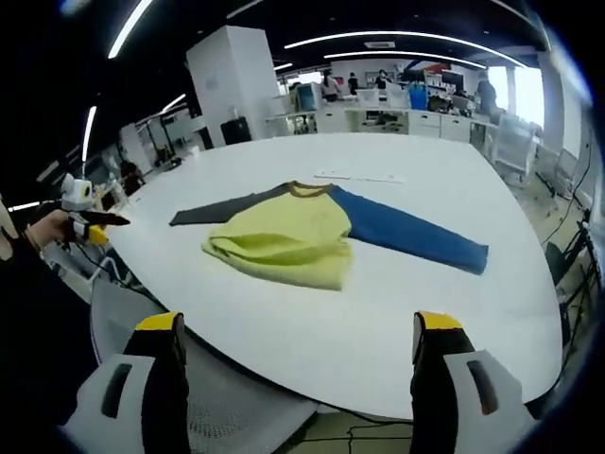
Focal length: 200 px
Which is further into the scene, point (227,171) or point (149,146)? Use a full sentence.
Between point (227,171) and point (149,146), the one lying at greater depth is point (149,146).

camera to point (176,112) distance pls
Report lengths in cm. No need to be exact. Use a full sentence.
The z-distance from the camera to point (176,112) is 438 centimeters.

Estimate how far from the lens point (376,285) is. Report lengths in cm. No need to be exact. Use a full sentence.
Point (376,285) lies at roughly 30 centimeters from the camera.

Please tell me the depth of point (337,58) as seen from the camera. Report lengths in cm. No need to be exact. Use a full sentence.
The distance between the camera and point (337,58) comes out to 480 centimeters.

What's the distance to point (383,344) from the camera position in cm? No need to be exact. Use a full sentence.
Measured from the camera, point (383,344) is 22 centimeters away.

